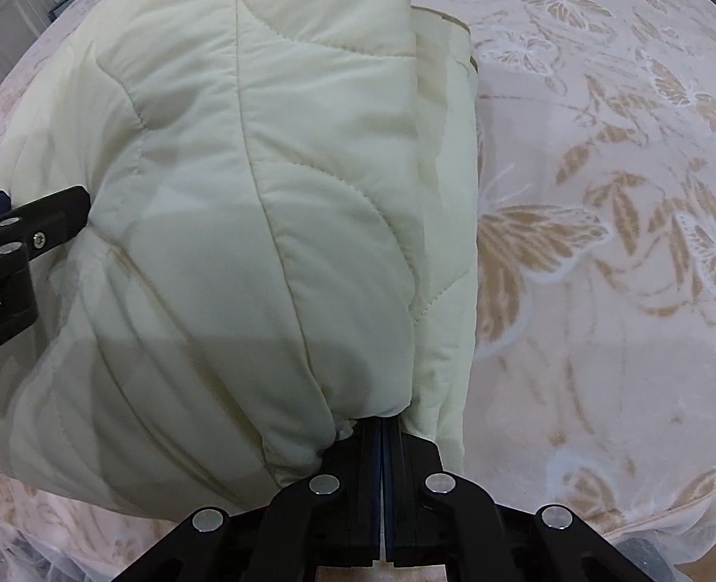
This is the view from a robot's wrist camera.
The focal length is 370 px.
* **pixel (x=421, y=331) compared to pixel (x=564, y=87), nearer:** pixel (x=421, y=331)
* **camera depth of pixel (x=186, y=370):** 3.1 inches
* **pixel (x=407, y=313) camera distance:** 3.6 inches
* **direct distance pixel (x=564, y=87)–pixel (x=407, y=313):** 8.8 inches
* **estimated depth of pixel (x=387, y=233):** 3.4 inches
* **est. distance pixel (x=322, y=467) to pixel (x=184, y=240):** 2.5 inches
